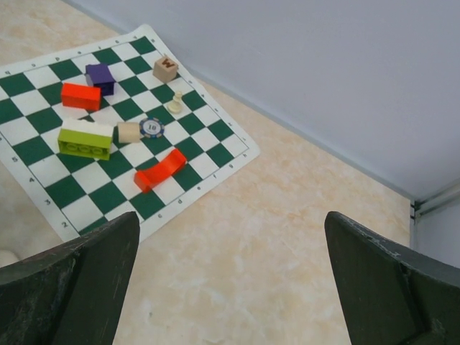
closer to gripper tips (the green brick seen at (85, 139), the red brick seen at (81, 95)): The green brick.
fingertip-to-chip distance: 38.1 centimeters.
finger-to-purple block gap: 42.2 centimeters.
TCP approach offset of the pawn: 34.7 centimeters.
left or right from the fingertips to the pawn: Left.
